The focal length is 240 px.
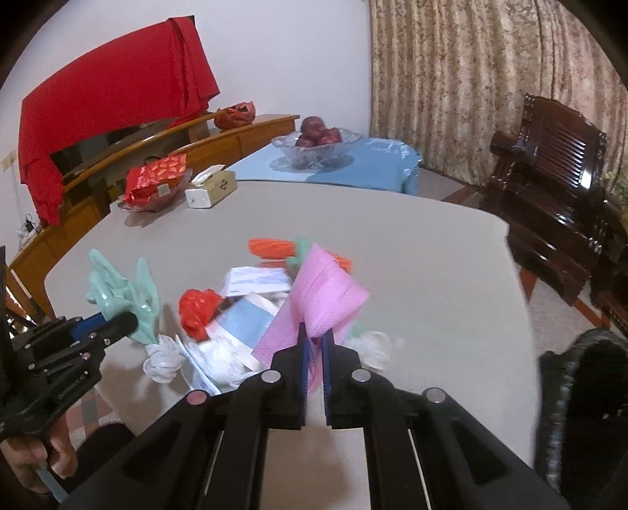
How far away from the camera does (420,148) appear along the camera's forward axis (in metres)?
1.961

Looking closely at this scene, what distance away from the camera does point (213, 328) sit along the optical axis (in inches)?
9.50

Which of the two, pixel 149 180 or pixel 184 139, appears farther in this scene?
pixel 184 139

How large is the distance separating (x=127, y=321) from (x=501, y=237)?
23.09 inches

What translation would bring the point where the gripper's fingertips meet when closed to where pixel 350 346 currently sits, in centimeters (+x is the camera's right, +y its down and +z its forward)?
(3.4, 4.2, 9.7)

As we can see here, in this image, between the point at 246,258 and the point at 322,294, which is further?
the point at 246,258

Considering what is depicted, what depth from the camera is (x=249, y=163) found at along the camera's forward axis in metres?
0.781

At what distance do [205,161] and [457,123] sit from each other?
198.0cm

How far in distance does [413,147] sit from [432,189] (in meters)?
0.663

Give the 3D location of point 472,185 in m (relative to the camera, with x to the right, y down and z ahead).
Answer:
(1.404, -0.721, 1.724)

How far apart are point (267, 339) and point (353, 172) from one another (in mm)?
589

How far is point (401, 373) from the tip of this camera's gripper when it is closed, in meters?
0.150

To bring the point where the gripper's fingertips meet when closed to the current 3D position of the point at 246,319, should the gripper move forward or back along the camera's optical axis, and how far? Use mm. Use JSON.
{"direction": "forward", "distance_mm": 119}

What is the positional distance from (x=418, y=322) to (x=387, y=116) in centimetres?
246.2

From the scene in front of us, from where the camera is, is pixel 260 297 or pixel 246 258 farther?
pixel 246 258

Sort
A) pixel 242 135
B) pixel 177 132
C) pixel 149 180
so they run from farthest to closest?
pixel 242 135 → pixel 177 132 → pixel 149 180

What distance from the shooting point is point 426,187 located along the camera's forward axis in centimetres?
169.1

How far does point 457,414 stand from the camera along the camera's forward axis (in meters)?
0.054

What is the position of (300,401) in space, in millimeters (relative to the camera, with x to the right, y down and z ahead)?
(-4, 45, 71)

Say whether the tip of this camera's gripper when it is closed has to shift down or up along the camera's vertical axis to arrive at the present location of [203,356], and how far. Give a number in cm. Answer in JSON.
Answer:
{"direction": "down", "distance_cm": 5.1}

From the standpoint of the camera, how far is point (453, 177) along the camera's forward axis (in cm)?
184.9

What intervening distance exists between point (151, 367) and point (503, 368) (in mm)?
375

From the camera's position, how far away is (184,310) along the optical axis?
0.836ft

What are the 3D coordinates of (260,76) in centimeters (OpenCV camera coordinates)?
(-41.0, -143.5, 136.8)

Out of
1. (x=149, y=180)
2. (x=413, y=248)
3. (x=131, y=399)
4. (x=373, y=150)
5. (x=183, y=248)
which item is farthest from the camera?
(x=373, y=150)

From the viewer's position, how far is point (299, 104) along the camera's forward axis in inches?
66.80

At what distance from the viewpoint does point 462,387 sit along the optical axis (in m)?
0.198
